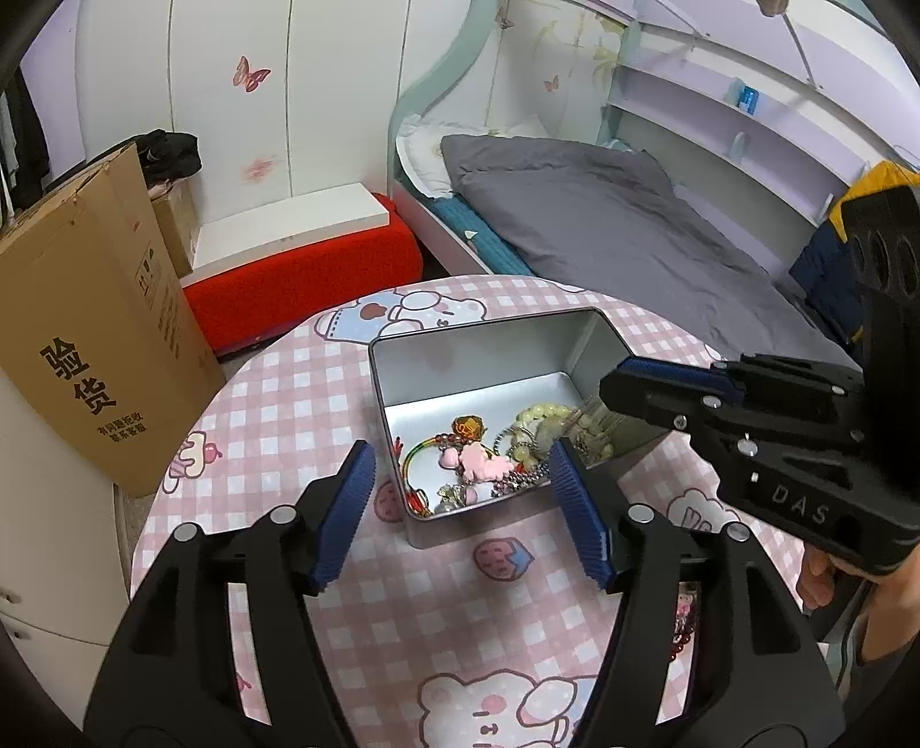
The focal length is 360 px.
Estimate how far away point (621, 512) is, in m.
0.076
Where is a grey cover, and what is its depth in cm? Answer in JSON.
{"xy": [598, 219], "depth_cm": 91.1}
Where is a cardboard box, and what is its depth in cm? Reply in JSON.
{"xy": [177, 216], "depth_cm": 66.1}
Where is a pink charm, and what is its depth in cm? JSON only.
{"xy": [480, 466], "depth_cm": 19.5}
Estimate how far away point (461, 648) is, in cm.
13.3
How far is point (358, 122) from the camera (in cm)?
101.5
